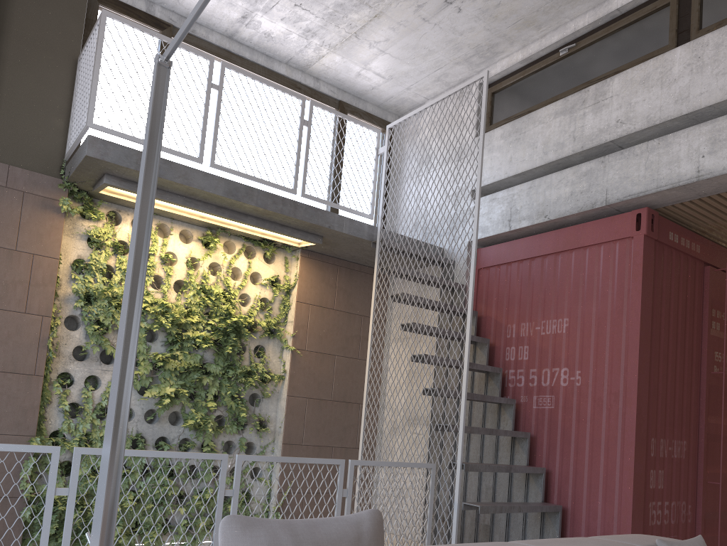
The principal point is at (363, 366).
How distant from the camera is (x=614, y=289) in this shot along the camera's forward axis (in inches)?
204

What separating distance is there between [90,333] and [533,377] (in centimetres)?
402

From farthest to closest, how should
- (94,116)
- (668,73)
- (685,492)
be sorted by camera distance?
(94,116), (685,492), (668,73)

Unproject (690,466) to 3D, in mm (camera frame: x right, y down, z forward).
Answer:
(2825, 855, 5380)

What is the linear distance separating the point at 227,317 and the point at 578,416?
3453mm

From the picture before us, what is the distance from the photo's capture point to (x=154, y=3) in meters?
6.00

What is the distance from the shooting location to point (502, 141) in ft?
20.6

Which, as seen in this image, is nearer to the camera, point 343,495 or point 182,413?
point 343,495

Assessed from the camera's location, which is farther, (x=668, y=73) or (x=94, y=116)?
(x=94, y=116)

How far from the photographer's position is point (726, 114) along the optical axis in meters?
4.68

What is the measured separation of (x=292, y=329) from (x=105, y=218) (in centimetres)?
208

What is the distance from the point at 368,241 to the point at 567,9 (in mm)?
2720

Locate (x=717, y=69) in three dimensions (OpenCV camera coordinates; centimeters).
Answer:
(260, -218, 457)

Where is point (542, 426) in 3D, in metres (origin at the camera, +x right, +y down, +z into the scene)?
(1.60, 0.53, 5.59)

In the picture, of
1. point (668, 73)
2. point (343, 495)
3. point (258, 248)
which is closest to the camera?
point (343, 495)

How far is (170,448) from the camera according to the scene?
5966 millimetres

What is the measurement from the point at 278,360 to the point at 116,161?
2.61m

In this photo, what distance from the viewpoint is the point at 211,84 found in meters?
5.25

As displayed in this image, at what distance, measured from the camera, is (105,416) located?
573 centimetres

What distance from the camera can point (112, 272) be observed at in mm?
5784

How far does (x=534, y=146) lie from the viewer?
591 cm

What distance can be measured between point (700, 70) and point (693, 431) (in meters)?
2.91

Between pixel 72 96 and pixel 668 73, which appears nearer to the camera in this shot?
pixel 668 73
